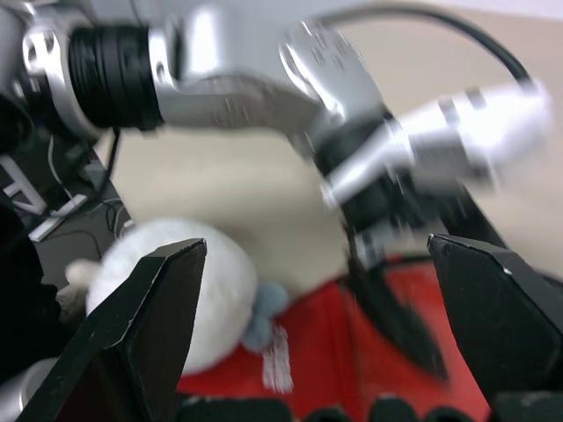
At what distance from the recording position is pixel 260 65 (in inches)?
6.64

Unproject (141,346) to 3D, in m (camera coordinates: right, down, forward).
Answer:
(-0.024, 0.024, 0.061)

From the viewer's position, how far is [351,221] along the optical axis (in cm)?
18.4

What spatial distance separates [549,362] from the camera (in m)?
0.06

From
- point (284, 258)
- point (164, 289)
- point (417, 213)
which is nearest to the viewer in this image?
point (164, 289)

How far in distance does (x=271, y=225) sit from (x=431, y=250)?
209 mm

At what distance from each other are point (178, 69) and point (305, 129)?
0.07 meters

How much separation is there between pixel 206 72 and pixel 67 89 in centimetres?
7.2

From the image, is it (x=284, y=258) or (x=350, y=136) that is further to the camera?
(x=284, y=258)

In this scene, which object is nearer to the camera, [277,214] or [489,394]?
[489,394]

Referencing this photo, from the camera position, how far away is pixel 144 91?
17.8 centimetres

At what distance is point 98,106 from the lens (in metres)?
0.18

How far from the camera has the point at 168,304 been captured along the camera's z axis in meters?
0.07

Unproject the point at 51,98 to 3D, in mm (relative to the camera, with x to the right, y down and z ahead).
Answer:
(-115, -58, 175)

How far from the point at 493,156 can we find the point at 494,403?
102 mm

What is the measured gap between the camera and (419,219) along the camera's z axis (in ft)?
0.54

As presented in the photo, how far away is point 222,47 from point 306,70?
42mm

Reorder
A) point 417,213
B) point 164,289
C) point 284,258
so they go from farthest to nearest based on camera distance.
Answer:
point 284,258 > point 417,213 > point 164,289

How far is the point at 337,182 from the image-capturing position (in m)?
0.18

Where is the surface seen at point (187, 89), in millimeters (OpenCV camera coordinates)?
(-45, -61, 173)

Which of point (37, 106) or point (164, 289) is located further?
point (37, 106)

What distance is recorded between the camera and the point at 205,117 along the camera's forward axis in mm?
189
